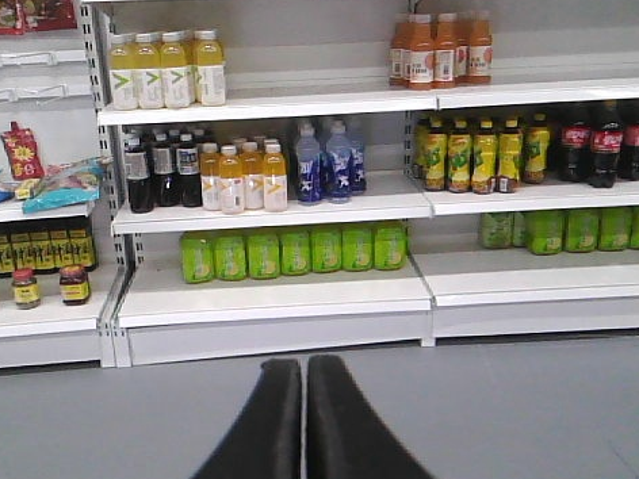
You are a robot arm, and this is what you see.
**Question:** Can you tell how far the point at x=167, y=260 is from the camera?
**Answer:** It's about 2.19 m away.

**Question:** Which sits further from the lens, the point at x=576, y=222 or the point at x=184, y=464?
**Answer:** The point at x=576, y=222, it's more distant.

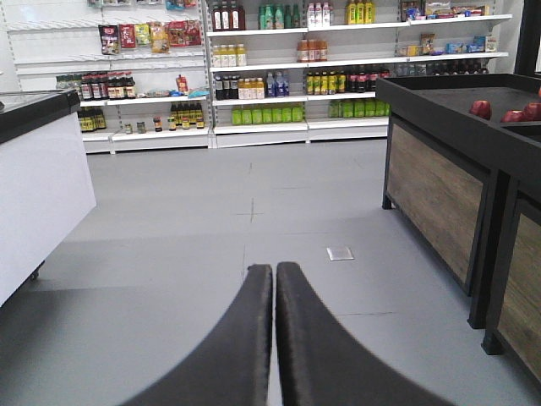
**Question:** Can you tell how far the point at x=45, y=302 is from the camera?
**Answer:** It's about 1.78 m away.

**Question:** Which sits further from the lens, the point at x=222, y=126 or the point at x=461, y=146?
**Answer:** The point at x=222, y=126, it's more distant.

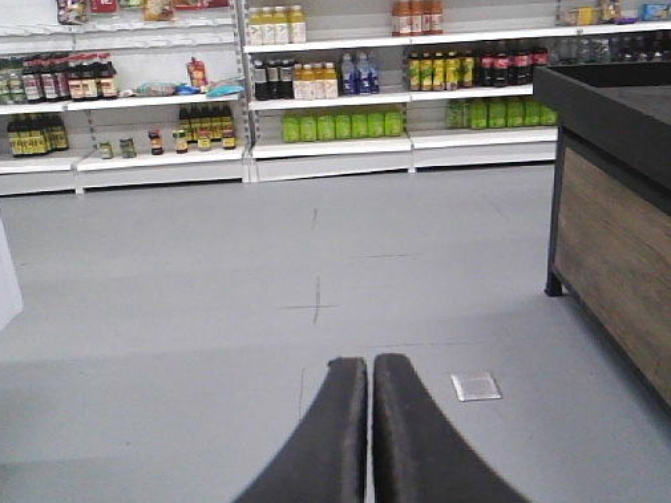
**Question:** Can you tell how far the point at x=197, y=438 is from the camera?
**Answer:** It's about 1.65 m away.

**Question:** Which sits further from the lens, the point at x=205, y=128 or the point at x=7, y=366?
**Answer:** The point at x=205, y=128, it's more distant.

